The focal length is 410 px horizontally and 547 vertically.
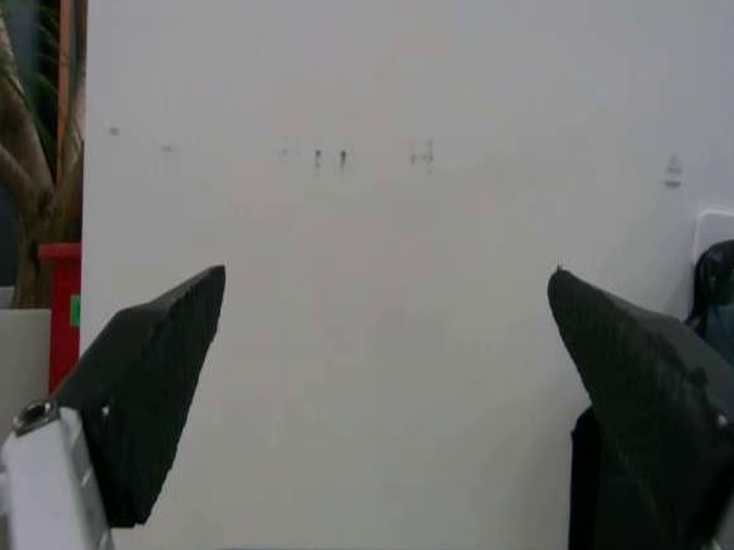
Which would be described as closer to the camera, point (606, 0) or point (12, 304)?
point (606, 0)

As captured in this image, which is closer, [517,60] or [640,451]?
[640,451]

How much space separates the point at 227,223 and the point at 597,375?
1.616ft

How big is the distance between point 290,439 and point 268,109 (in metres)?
0.318

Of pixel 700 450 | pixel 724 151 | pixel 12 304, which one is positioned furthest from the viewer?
pixel 12 304

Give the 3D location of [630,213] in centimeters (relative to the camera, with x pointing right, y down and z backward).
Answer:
(31.1, -5.4, -49.5)

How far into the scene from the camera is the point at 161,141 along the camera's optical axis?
53.4 cm

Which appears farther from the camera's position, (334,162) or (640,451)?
(334,162)

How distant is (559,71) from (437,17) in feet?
0.503

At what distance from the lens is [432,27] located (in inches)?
20.02

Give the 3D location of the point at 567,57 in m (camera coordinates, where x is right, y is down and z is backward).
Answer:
(0.239, -0.194, -0.499)

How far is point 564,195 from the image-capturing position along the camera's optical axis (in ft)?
1.640

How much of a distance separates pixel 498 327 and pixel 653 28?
31.7 cm

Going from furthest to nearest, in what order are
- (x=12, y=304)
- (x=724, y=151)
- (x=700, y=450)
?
(x=12, y=304) → (x=724, y=151) → (x=700, y=450)

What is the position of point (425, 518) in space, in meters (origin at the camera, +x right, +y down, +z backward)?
(0.073, 0.228, -0.512)

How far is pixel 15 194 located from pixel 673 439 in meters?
1.196

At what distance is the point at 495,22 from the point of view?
0.504 metres

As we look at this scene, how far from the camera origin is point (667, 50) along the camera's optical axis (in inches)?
19.38

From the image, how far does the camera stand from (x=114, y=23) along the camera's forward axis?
536mm

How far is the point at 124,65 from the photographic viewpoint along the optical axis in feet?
1.758

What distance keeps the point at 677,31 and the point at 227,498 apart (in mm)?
695

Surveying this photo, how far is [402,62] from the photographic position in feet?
1.678

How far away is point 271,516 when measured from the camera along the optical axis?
525mm
